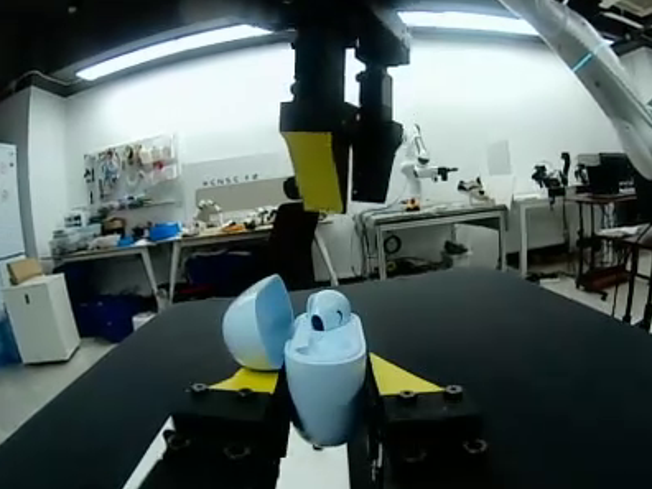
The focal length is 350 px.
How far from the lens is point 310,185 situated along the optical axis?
16.3cm

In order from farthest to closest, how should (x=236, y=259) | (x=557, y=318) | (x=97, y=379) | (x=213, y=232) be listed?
(x=213, y=232)
(x=236, y=259)
(x=557, y=318)
(x=97, y=379)

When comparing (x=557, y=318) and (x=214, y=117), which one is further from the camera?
(x=214, y=117)

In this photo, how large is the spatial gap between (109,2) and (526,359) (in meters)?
3.888

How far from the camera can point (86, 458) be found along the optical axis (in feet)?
0.664

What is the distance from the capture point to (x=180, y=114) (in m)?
2.978

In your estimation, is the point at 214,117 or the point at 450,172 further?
the point at 214,117

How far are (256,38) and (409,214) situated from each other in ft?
7.455

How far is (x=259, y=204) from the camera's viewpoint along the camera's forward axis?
118.82 inches

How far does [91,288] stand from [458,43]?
443.4cm

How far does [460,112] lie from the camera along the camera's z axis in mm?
2982

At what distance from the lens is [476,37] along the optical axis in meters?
2.916

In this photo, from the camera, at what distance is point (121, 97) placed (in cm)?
295.3

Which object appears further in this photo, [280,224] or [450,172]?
[450,172]

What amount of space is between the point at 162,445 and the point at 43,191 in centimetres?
370.6

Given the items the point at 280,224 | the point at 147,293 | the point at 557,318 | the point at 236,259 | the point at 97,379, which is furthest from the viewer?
the point at 147,293

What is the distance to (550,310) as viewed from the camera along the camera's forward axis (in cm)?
40.8

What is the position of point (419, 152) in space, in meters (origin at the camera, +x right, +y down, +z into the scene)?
(0.719, -0.709, 2.556)

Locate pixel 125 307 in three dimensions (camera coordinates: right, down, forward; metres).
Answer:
(-1.627, 0.527, 2.470)

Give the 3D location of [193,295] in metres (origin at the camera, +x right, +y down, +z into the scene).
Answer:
(-1.043, 0.410, 2.588)

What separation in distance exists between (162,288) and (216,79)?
2.006 m

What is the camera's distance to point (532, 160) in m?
3.013

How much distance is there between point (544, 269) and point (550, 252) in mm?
345
